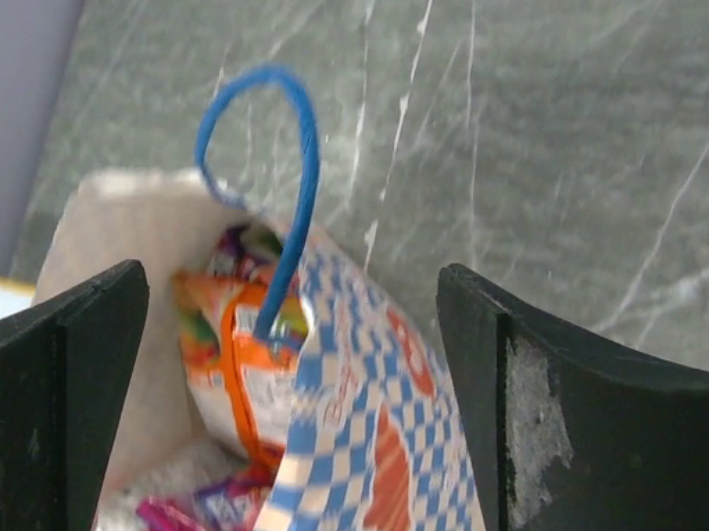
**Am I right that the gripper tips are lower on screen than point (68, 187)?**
Yes.

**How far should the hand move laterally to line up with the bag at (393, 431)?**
About 1.6 inches right.

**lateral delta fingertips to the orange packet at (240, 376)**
1.8 inches left or so.

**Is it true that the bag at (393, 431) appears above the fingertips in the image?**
No.

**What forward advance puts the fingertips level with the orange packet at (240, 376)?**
It's 2.5 inches.

